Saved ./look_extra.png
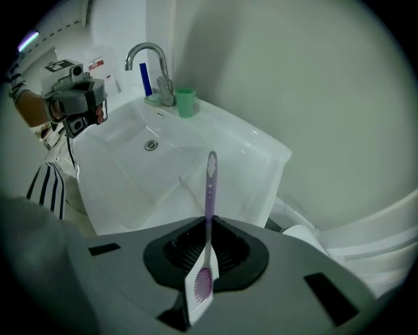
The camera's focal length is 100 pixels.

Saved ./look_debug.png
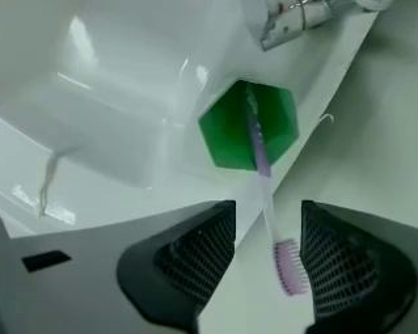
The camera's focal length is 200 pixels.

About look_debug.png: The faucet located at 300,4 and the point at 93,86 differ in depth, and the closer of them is the faucet located at 300,4.
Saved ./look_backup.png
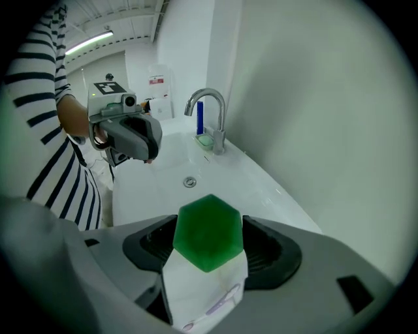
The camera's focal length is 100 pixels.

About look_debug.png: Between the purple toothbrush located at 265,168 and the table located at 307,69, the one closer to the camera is the purple toothbrush.
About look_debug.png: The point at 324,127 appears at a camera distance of 30.3 cm.
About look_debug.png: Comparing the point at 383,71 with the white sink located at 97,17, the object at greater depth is the white sink located at 97,17.
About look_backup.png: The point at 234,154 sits 40.7 cm from the camera.
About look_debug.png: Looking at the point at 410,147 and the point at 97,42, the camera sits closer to the point at 410,147.
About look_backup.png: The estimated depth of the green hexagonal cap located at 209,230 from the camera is 7.0 cm.
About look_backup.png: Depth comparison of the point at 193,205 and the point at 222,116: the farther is the point at 222,116.
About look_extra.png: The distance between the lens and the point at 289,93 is 23.9 cm.
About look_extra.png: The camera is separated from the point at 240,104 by 38.6 cm.
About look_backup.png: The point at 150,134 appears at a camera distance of 11.9 cm.
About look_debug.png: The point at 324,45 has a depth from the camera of 14.0 cm.
